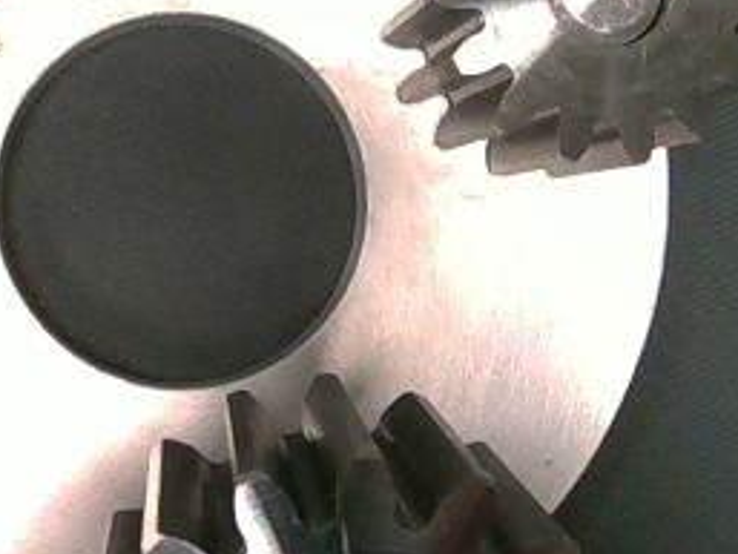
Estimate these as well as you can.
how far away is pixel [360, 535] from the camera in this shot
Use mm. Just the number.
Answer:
84
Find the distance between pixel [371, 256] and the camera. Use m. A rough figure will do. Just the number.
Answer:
0.15
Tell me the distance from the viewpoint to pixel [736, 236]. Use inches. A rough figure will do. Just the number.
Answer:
7
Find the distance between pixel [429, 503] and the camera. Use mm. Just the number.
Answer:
88
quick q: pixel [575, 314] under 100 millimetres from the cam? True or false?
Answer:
false
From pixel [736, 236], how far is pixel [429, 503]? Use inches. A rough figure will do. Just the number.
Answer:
4
